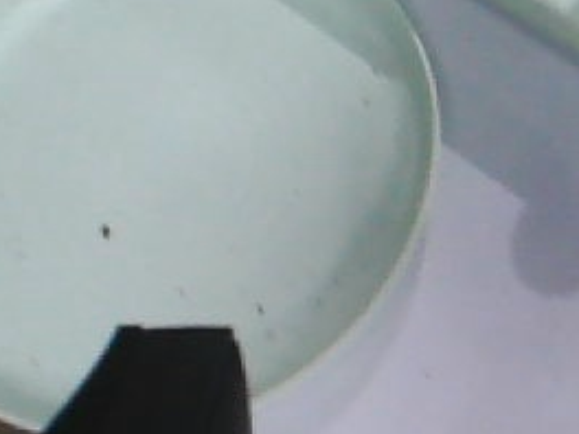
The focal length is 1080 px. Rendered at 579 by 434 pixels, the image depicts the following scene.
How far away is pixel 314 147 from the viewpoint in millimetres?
361

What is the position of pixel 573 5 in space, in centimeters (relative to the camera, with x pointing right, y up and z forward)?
(8.1, 6.0, 30.0)

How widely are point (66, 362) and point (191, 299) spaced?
0.04 meters

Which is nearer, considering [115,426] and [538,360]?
[115,426]

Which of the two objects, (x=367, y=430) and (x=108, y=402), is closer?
(x=108, y=402)

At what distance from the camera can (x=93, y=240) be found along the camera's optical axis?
14.53 inches

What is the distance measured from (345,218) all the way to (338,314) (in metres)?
0.03

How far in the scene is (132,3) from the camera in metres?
0.39

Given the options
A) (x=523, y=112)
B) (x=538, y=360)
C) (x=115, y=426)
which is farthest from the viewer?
(x=523, y=112)

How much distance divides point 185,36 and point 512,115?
0.388 ft

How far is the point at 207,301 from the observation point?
35.3 centimetres

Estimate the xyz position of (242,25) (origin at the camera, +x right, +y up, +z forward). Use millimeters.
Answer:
(-17, 67, 380)

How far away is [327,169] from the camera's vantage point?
35.7cm

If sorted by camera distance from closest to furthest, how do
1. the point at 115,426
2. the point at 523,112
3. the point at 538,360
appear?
1. the point at 115,426
2. the point at 538,360
3. the point at 523,112

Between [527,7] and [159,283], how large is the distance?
14.6 centimetres

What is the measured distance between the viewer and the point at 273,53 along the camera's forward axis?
37.4 centimetres

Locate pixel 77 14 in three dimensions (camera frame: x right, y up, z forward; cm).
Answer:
(-7.5, 7.3, 39.5)

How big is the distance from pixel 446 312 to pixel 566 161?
63mm

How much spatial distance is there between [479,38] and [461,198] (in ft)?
0.19

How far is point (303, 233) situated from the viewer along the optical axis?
35.3 centimetres

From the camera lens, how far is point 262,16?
0.38m

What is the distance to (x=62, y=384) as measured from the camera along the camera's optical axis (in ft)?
1.17

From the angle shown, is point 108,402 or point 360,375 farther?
point 360,375
